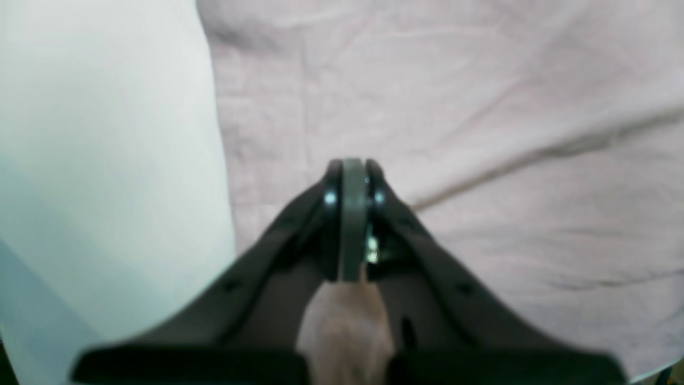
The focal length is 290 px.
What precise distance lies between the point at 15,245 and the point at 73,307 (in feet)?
0.193

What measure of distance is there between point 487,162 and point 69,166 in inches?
11.15

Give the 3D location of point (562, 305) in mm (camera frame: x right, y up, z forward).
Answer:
(155, -79, 207)

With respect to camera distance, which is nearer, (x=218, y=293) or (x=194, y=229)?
(x=218, y=293)

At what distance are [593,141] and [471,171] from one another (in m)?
0.086

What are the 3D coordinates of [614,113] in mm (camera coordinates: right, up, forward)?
(180, 55, 194)

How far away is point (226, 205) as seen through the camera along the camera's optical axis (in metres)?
0.198

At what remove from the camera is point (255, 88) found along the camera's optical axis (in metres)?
0.191

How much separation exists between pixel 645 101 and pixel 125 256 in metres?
0.372

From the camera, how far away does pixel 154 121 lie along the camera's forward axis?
192 mm

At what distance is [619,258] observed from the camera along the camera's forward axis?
203 mm

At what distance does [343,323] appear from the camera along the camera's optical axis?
8.13 inches

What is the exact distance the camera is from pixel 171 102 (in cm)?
19.1

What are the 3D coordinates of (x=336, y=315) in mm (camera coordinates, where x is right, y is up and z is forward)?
(-8, -85, 206)

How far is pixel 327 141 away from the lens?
0.195m

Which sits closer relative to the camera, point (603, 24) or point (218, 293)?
point (218, 293)

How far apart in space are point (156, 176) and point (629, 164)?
32.4cm

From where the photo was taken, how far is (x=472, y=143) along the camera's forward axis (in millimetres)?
195

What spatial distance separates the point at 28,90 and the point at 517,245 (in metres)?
0.348

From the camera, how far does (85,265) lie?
20.0 cm
